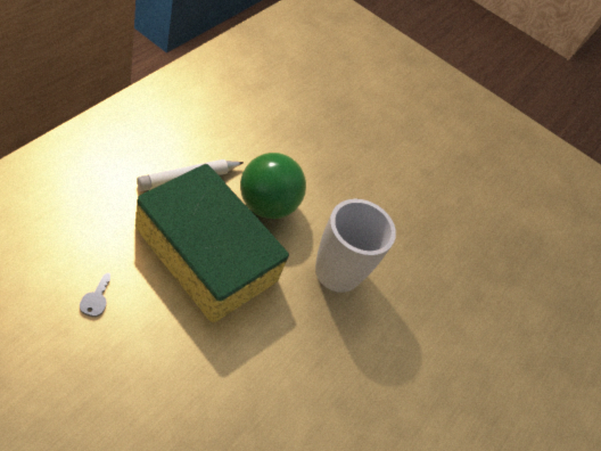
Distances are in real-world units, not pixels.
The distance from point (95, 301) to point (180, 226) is 8 cm.
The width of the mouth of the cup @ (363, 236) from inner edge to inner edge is 5 cm.
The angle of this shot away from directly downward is 38°.
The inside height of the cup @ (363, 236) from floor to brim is 6 cm.
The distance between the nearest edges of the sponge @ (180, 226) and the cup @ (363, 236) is 3 cm.
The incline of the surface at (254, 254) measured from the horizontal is 0°.
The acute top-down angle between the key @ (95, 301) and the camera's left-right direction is 76°.
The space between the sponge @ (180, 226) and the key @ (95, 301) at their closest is 4 cm.
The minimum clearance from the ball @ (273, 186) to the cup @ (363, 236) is 3 cm.
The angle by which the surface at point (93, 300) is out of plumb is 90°.
